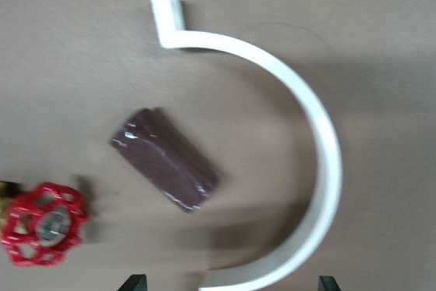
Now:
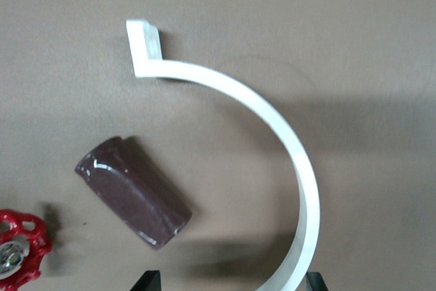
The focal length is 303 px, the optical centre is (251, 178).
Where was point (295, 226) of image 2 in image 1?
[313, 187]
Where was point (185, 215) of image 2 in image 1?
[212, 180]
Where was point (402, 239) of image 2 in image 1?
[414, 194]
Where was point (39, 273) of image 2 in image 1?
[79, 240]
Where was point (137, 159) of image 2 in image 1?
[165, 129]
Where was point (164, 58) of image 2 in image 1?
[187, 28]
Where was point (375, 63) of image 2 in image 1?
[391, 24]
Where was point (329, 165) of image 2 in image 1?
[346, 127]
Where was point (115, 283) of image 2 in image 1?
[148, 247]
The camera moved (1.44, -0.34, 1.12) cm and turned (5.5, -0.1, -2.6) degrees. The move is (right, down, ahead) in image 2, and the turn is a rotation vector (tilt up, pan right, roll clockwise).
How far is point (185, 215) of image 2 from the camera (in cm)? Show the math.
In image 1: (212, 180)
Lens distortion: small
Without the rotation = (212, 180) rotated by (-5.5, 0.1, 2.6) degrees = (212, 207)
Shift in x = 212 − 185 = 27 px
Pixels from centre = 212 − 251 = -39 px
Depth = (focal length × move right − pixels from centre × move ahead) ÷ shift = (303 × 1.44 − (-39) × 1.12) ÷ 27 = (436.32 − (-43.68)) ÷ 27 = 480 ÷ 27 = 17.8 cm
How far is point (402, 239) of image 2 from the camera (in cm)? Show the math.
In image 1: (414, 194)
Lens distortion: small
Without the rotation = (414, 194) rotated by (-5.5, 0.1, 2.6) degrees = (415, 231)
Shift in x = 415 − 402 = 13 px
Pixels from centre = 415 − 251 = 164 px
Depth = (focal length × move right − pixels from centre × move ahead) ÷ shift = (303 × 1.44 − 164 × 1.12) ÷ 13 = (436.32 − 183.68) ÷ 13 = 252.64 ÷ 13 = 19.4 cm
